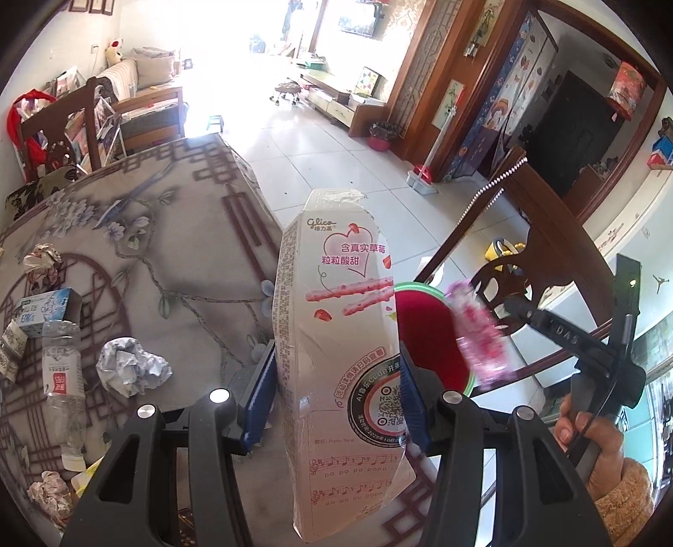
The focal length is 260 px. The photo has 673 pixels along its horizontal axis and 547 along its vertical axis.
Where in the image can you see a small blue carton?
[46, 303]

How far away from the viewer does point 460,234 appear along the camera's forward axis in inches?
20.76

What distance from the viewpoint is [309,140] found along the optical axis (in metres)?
2.042

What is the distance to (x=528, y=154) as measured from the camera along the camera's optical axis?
2.418 metres

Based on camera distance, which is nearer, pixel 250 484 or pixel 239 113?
pixel 250 484

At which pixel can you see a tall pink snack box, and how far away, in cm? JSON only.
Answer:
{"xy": [337, 337], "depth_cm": 9.1}

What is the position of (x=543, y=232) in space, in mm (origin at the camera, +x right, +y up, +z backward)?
(401, 99, -377)

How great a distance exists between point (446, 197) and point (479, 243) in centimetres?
52.5

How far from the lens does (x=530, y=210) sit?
389mm

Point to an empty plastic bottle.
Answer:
(63, 370)

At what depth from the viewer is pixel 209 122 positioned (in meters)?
1.781

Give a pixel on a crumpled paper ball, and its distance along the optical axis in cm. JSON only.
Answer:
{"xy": [131, 366], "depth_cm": 17.5}

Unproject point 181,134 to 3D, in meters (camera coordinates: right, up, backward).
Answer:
(-1.220, 1.171, -1.514)

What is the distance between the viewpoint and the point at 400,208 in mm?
1736

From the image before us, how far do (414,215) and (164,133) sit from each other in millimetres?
2030

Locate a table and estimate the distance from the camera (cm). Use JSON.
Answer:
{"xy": [177, 261], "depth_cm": 29.6}

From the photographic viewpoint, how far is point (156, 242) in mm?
302

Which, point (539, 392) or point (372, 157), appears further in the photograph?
point (372, 157)

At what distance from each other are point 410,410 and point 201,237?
343 mm

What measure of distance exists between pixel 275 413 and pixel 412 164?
8.036 feet

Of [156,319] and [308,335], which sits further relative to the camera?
[156,319]

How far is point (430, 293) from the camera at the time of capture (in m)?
0.466
